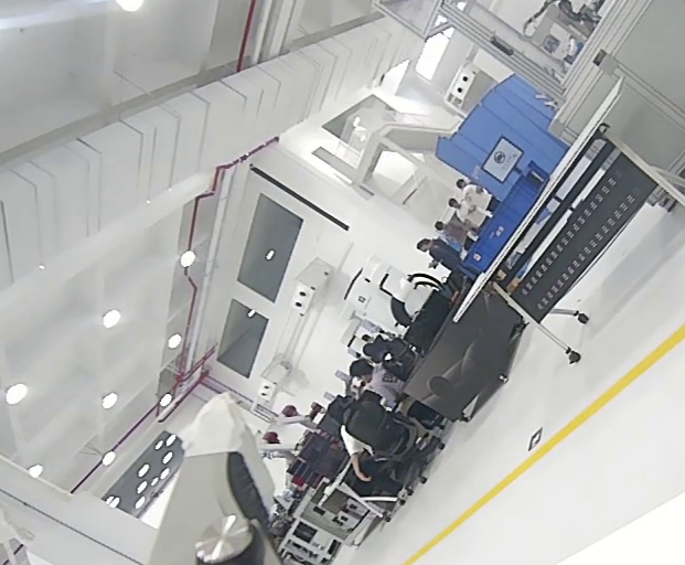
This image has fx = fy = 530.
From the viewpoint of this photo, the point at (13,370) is 5.10 m away.
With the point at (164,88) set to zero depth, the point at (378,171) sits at 1.13 m.
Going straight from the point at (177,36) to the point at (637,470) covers 4.77 m.
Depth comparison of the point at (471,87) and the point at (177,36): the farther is the point at (471,87).
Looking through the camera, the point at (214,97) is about 5.01 m away.
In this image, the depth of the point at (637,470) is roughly 1.71 m.
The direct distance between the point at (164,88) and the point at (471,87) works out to 2.95 m.
